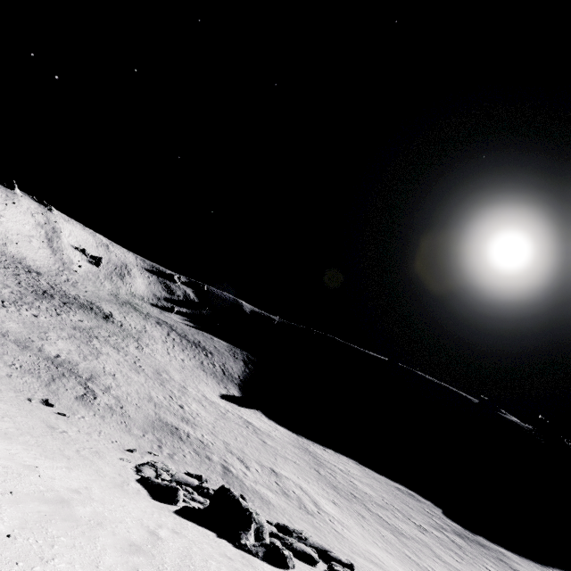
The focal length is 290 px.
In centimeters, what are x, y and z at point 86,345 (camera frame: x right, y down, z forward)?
(-2340, 707, 3350)

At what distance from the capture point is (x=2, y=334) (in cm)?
2483

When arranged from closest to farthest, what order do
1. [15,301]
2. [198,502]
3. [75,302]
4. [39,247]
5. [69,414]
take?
1. [198,502]
2. [69,414]
3. [15,301]
4. [75,302]
5. [39,247]

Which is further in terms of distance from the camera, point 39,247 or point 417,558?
point 39,247

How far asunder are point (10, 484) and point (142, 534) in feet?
9.28

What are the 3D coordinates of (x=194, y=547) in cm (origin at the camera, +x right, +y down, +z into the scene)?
(-221, 632, 689)

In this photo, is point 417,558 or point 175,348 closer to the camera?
point 417,558

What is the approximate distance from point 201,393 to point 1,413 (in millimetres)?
31411

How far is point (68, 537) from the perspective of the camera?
15.4 feet

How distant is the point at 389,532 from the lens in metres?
24.0

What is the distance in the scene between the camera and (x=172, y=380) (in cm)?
3922

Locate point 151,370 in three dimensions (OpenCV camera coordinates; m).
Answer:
(-17.67, 11.21, 37.56)

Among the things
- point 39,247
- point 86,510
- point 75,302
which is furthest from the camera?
point 39,247

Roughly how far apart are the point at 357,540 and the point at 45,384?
77.9 feet

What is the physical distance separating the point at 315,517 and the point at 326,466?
675 inches

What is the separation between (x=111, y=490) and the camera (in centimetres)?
866

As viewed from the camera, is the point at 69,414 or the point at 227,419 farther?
the point at 227,419

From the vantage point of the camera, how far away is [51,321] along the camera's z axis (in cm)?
3584

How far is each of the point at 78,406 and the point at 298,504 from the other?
16498 mm

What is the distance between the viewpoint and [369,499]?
98.8ft

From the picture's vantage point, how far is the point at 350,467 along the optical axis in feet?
131

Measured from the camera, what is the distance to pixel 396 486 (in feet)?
131

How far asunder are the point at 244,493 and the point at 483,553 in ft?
102
